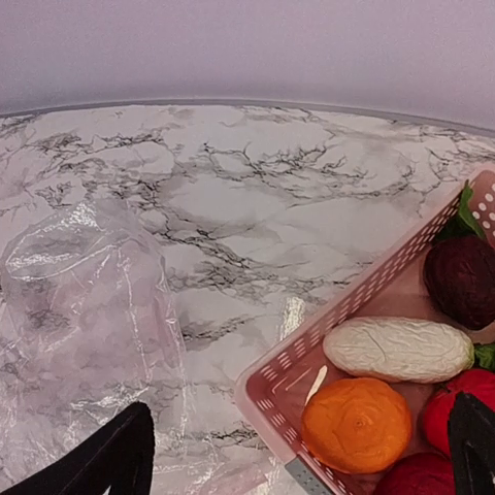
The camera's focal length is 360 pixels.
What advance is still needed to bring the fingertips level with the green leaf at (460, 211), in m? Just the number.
0.211
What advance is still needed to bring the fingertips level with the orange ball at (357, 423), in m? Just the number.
0.084
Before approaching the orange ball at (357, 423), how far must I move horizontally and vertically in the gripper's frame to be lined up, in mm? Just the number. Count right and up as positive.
[+43, -120]
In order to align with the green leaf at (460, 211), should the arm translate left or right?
right
